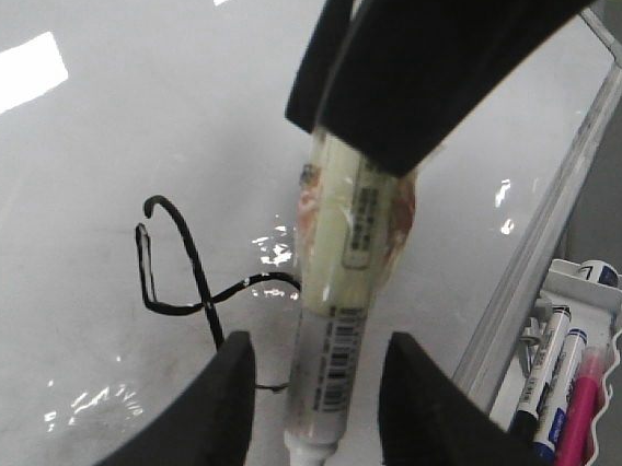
Question: the depth at the white holder seen at (579, 380)? Use cm.
Answer: Close to 42.0 cm.

Question: Does the camera see the spot at (166, 352) from a shorter distance than the spot at (437, 3)? Write 1 for yes and 0 for no.
Answer: 0

Question: What is the depth value of the spot at (370, 278)? Use cm.
Answer: Depth: 11.1 cm.

Question: Report the point-to-point distance between the white holder seen at (579, 380) and the spot at (446, 341). Use cm.
Answer: approx 23.8 cm

Question: Please report the distance between the lens and the spot at (446, 341). Use cm.
Answer: The depth is 24.3 cm.

Question: Between the spot at (297, 50) and the spot at (335, 442), how far is it? Use cm.
Answer: Just about 19.2 cm.

Question: Tell which is farther away: the spot at (291, 353) or the spot at (335, 442).
Answer: It's the spot at (291, 353).

Question: Tell me how far it is between the spot at (370, 278) and the spot at (291, 353). Use cm.
Answer: Close to 9.5 cm.

